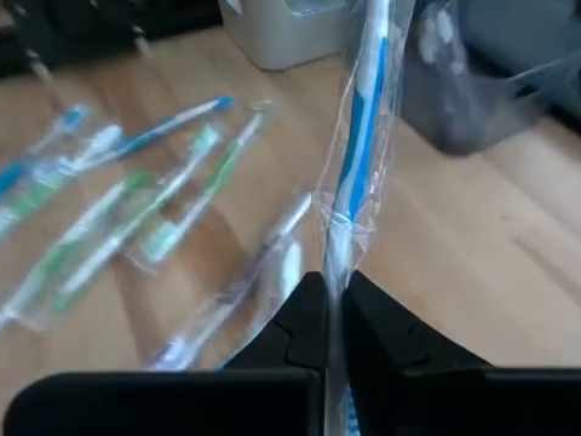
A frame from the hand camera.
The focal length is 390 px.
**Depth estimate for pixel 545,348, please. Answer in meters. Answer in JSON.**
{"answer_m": 0.234}

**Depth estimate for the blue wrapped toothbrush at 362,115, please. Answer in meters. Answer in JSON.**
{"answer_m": 0.115}

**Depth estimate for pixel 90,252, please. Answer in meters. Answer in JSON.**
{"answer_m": 0.274}

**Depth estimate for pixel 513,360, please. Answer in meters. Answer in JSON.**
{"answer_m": 0.230}

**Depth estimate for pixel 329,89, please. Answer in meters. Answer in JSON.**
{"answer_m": 0.399}

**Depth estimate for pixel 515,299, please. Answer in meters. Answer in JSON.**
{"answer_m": 0.255}

